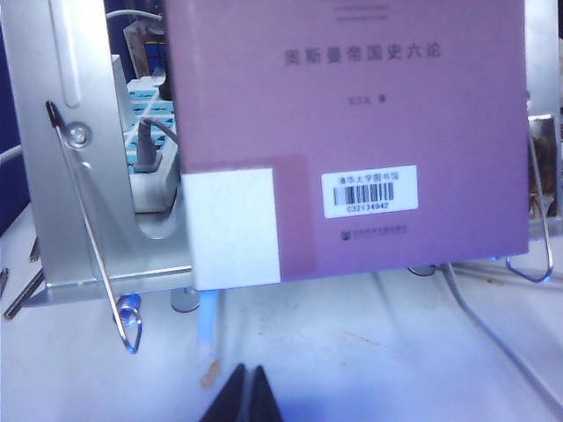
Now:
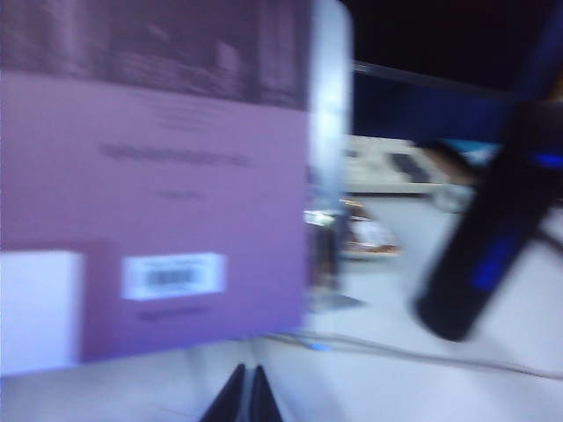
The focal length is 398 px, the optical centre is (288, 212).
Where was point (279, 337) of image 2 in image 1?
[473, 273]
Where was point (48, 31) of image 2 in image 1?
out of view
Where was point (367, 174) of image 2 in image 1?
out of view
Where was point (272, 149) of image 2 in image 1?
[471, 31]
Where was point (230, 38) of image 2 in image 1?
out of view
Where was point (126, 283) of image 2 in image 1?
[319, 200]
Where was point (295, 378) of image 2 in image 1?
[499, 317]
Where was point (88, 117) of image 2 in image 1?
[266, 24]
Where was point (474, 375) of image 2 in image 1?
out of view
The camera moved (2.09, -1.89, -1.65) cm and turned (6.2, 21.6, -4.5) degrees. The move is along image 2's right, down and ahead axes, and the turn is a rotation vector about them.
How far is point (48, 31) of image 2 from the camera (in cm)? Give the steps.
In image 1: out of view, so can't triangulate
Depth ≈ 15.5 cm
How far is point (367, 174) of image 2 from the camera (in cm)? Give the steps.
In image 1: out of view, so can't triangulate
Depth ≈ 60.5 cm
